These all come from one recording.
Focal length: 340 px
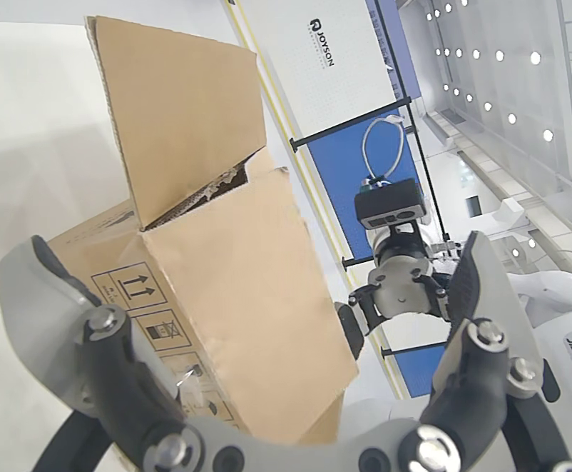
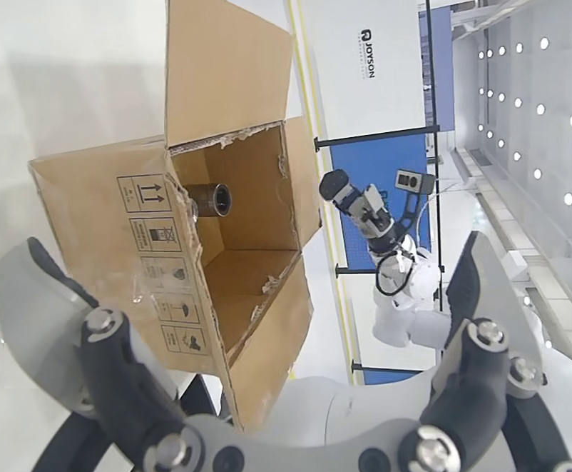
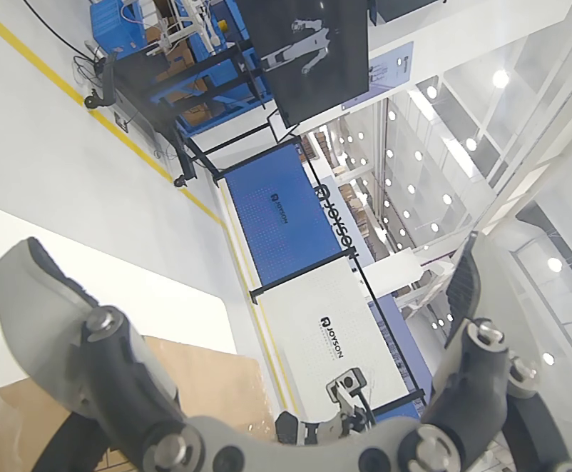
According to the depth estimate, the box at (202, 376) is 372 mm from the camera.
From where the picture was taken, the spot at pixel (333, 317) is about 3225 mm away.
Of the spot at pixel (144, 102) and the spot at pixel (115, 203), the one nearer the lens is the spot at pixel (115, 203).
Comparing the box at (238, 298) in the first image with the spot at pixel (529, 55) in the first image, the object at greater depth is the spot at pixel (529, 55) in the first image.
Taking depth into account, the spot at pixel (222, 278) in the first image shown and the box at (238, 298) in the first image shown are 21 mm apart.
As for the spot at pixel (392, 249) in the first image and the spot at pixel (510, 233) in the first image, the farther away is the spot at pixel (510, 233) in the first image.
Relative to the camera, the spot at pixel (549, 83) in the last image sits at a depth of 4240 mm.
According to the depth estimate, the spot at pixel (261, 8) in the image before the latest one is 2322 mm from the camera.
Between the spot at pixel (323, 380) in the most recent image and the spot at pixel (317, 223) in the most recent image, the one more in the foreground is the spot at pixel (323, 380) in the most recent image.
